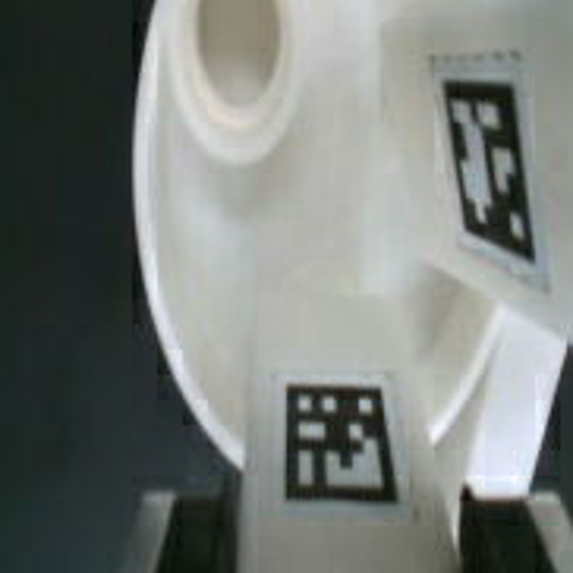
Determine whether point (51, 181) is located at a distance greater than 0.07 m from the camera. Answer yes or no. Yes.
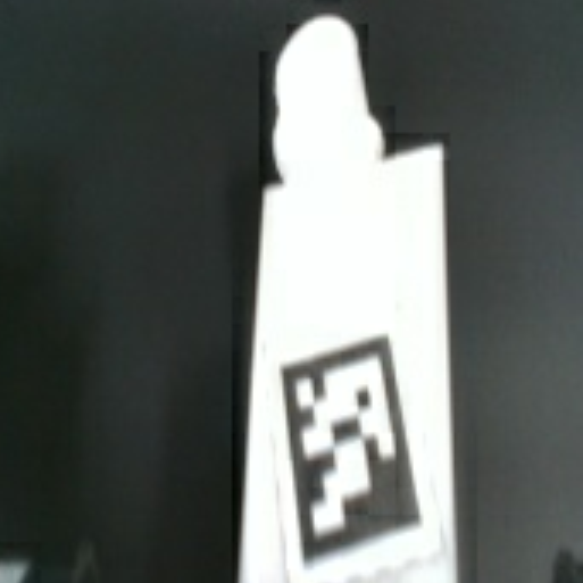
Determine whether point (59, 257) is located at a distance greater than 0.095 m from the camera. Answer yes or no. Yes.
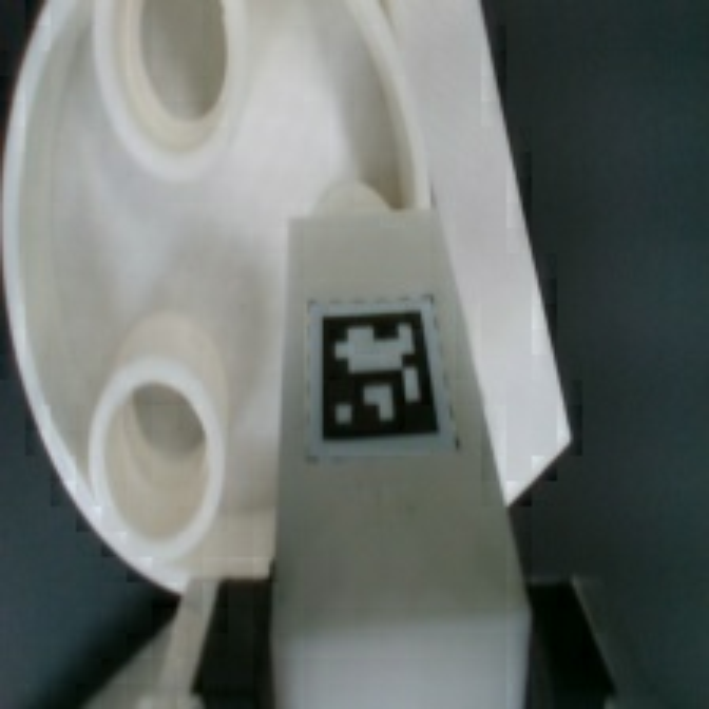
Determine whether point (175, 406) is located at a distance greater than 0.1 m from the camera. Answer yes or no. Yes.
